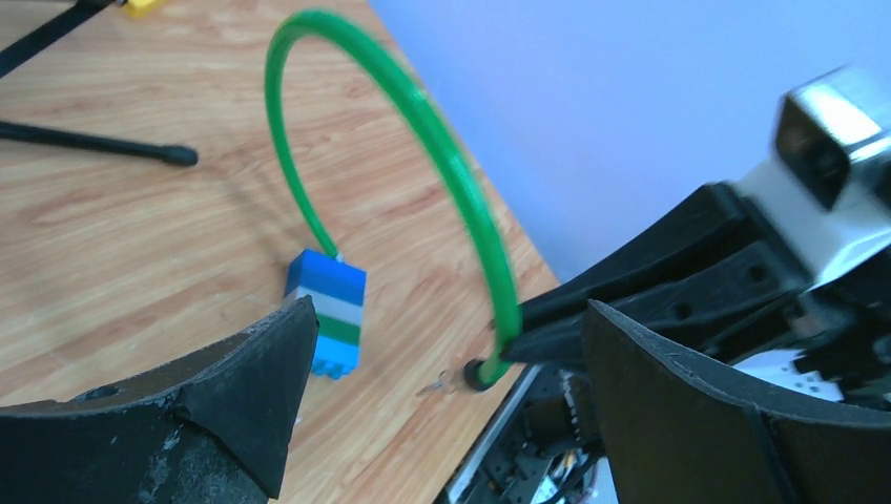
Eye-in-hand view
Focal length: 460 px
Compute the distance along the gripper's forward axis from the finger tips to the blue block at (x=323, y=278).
Roughly 15.6cm.
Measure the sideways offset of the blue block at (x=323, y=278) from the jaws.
It's 11.4cm left.
